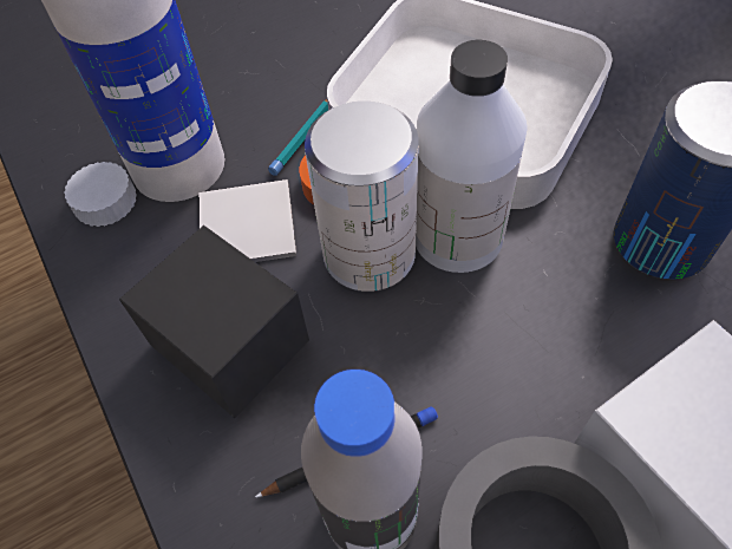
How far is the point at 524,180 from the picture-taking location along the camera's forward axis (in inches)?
18.90

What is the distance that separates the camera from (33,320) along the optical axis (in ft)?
4.353

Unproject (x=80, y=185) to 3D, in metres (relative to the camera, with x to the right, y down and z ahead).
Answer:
(-0.220, -0.068, 0.516)

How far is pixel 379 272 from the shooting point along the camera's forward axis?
1.478 ft

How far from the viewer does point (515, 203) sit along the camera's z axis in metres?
0.503

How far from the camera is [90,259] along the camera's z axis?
1.643 ft

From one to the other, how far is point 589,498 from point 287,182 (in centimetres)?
30.7

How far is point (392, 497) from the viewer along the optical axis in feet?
0.927

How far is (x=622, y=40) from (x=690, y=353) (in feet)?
1.156

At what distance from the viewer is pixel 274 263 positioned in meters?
0.491

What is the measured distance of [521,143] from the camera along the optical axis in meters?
0.392

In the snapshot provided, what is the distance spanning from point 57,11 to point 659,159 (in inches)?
14.22

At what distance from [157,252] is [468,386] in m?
0.247

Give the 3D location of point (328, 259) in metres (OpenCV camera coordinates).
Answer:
(-0.025, -0.011, 0.460)

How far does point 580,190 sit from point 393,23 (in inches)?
8.78

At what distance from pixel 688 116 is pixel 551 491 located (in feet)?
0.739

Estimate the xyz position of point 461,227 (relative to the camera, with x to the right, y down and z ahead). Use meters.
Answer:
(0.061, -0.030, 0.435)

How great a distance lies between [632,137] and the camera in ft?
1.774
